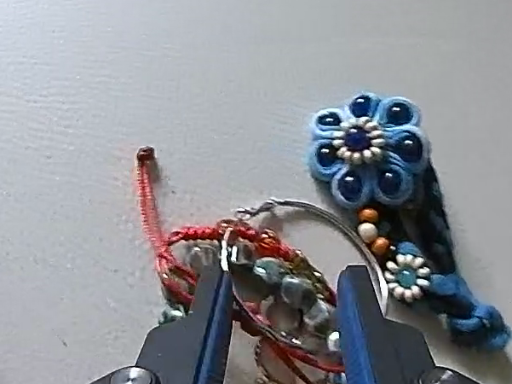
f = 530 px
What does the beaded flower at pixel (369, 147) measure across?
About 0.036 m
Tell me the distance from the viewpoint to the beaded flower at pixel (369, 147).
About 0.155 m
